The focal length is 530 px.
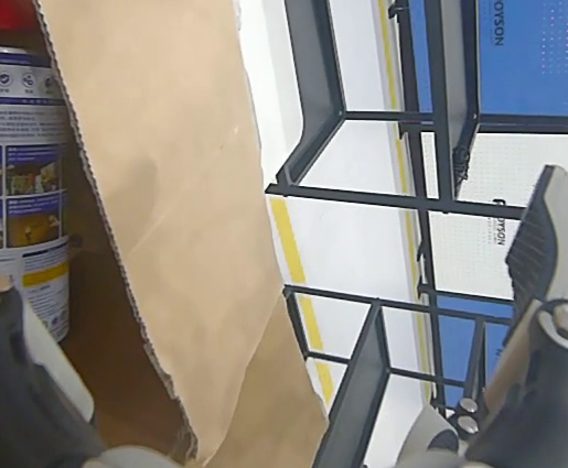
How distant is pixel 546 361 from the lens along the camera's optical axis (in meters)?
0.080

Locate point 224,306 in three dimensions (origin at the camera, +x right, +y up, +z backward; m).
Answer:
(-0.028, -0.034, -0.258)

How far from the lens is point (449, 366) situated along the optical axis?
4.025m

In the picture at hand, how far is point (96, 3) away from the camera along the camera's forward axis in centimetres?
15.5

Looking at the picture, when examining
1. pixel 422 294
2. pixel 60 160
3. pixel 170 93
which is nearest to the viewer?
pixel 170 93

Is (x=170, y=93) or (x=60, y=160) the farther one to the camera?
(x=60, y=160)

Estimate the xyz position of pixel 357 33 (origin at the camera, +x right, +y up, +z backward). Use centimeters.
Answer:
(38.9, 104.6, -265.3)

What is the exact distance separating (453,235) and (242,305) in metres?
3.548

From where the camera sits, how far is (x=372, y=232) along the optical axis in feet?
9.902

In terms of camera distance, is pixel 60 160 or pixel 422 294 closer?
pixel 60 160

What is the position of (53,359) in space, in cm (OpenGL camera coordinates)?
(-3.7, -2.0, -8.8)

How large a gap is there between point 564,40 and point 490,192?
106.4 centimetres

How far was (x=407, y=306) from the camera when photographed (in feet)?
5.895

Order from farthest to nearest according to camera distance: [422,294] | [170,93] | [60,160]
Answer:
[422,294] → [60,160] → [170,93]

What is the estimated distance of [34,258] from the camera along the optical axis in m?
0.267

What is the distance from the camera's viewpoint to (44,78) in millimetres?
253

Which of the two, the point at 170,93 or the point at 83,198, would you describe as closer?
the point at 170,93

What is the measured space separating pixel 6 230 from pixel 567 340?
0.248 metres

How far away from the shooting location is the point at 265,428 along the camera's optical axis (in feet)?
1.018

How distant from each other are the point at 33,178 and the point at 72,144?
0.031 m

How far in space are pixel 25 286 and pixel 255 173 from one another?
127 mm

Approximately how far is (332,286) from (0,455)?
8.353 ft

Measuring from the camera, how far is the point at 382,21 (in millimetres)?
2889
